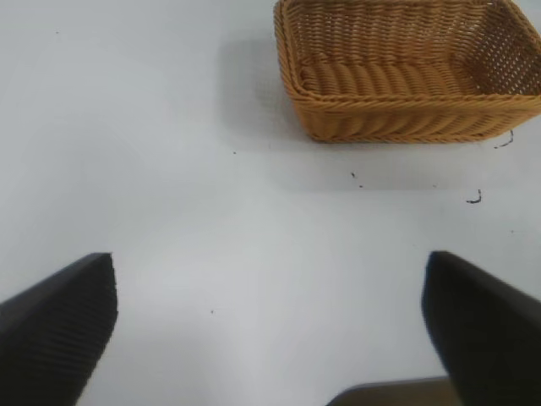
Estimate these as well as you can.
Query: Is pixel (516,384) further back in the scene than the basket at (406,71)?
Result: no
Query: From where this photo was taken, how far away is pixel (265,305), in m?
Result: 0.313 m
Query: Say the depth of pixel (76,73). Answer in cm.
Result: 44.3 cm
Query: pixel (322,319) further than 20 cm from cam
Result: yes
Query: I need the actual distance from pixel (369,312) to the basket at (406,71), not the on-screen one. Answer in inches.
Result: 10.6 in
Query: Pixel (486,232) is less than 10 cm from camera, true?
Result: no
